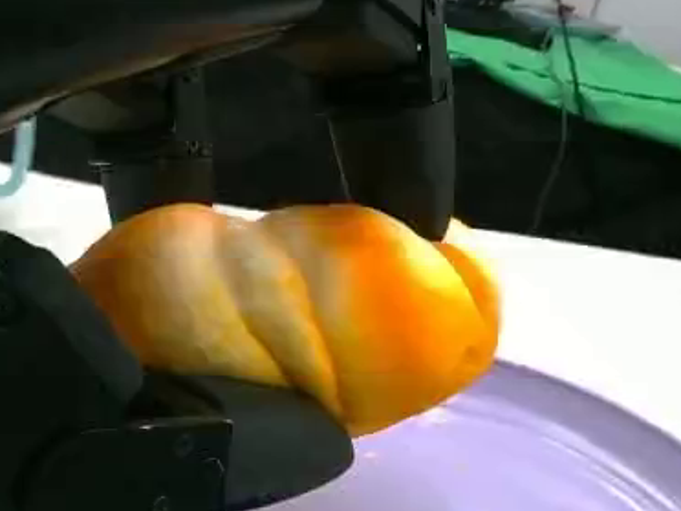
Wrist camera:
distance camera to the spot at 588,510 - 274 mm
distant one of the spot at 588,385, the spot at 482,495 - the spot at 588,385
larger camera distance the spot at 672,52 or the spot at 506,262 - the spot at 672,52
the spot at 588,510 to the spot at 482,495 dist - 41 mm
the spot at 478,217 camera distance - 802 mm
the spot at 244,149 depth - 771 mm
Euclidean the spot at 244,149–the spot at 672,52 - 1707 mm
